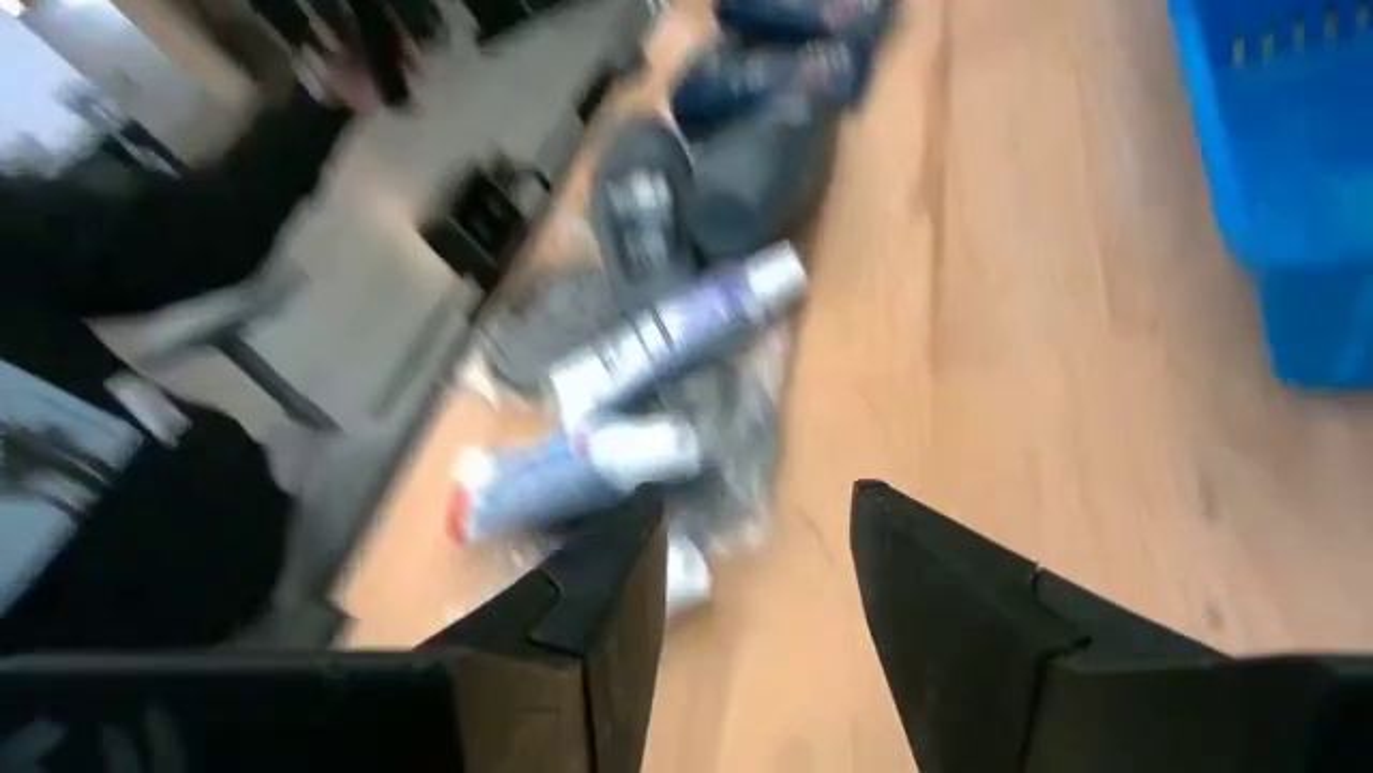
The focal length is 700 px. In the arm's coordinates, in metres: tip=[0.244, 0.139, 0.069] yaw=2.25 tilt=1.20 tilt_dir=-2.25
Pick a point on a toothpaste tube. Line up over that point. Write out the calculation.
Toothpaste tube: pixel (550, 482)
Going straight down, the gripper lands at: (901, 681)
Gap right in the picture ≈ -0.091 m
Gap up in the picture ≈ 0.072 m
Picture right, in the arm's axes = (cos(yaw), sin(yaw)) = (cos(2.25), sin(2.25)) = (-0.628, 0.778)
Picture up, in the arm's axes = (-sin(yaw), cos(yaw)) = (-0.778, -0.628)
Move = gap right · picture right + gap up · picture up = -0.091 · (-0.628, 0.778) + 0.072 · (-0.778, -0.628) = (0.001, -0.116) m
Target = tip + move = (0.244, 0.139) + (0.001, -0.116) = (0.245, 0.023) m
Length of the move = √(0.001² + (-0.116)²) = 0.116 m
Lined up already (within 0.02 m)? 0.116 ≥ 0.02, so no
